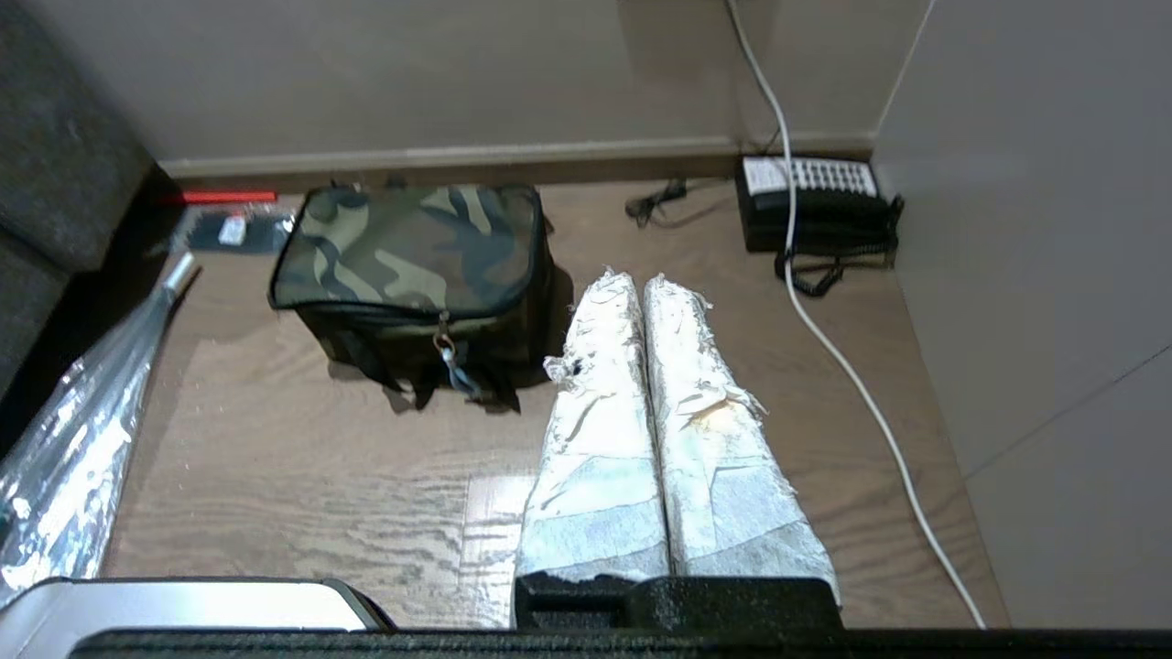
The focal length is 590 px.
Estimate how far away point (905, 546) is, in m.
0.661
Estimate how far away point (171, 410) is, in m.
0.808
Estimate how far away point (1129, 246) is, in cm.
47.1
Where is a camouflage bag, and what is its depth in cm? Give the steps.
Position in the image: (410, 251)
Endpoints: (419, 186), (419, 408)
Size in pixels = 408 - 186 = 222 px
True size ≈ 29.1 cm
Depth = focal length * true size / size in pixels = 590 * 29.1 / 222 = 77.3 cm
